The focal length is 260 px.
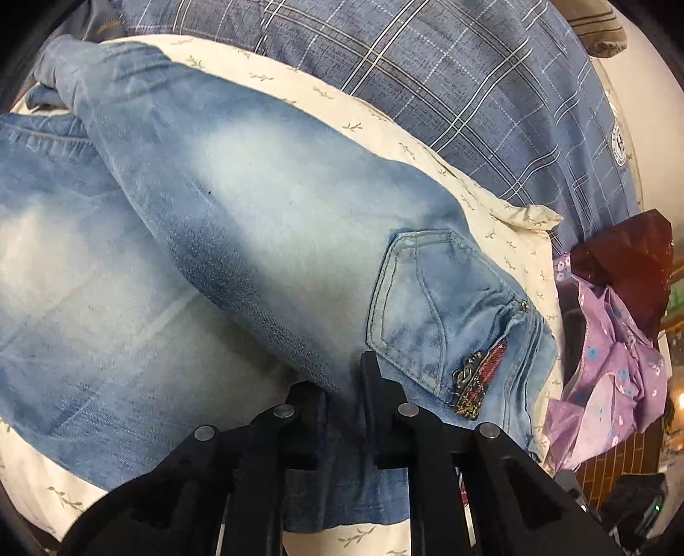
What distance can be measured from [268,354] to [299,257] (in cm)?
4.5

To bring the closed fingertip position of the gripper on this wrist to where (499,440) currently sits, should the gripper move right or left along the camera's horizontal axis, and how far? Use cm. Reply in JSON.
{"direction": "right", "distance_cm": 4.7}

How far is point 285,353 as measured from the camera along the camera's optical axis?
0.104 m

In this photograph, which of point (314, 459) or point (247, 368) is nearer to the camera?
point (314, 459)

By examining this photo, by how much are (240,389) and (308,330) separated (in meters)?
0.039

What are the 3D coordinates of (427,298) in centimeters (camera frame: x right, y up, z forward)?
(5.2, -0.7, 15.3)

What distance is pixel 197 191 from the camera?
0.332 feet

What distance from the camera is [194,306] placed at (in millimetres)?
98

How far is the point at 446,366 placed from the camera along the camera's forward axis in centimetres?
14.5

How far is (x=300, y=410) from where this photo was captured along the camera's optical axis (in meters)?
0.075

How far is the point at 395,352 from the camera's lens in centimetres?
13.2

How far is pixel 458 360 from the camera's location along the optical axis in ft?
0.495

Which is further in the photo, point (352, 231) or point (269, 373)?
point (352, 231)

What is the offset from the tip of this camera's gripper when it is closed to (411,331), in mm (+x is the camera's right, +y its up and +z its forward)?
(39, 10, 10)

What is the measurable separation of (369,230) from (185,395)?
0.125 metres

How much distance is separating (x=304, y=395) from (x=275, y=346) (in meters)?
0.027

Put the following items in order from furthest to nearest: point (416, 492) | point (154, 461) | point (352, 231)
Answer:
point (352, 231)
point (154, 461)
point (416, 492)

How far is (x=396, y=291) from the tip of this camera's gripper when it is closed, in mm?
46

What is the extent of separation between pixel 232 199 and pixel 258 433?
0.096m

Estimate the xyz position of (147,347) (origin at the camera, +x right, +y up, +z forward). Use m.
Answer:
(-0.079, -0.025, 0.083)

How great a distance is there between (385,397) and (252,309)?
63 millimetres

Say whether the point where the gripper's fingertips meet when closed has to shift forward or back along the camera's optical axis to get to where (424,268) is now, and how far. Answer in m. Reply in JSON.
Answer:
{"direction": "forward", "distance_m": 0.028}

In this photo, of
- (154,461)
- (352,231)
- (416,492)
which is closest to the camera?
(416,492)

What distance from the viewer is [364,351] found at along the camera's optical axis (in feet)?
0.401

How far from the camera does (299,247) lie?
120 mm

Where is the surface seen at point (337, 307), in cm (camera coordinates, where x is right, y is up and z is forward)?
(-0.2, -1.0, 12.3)
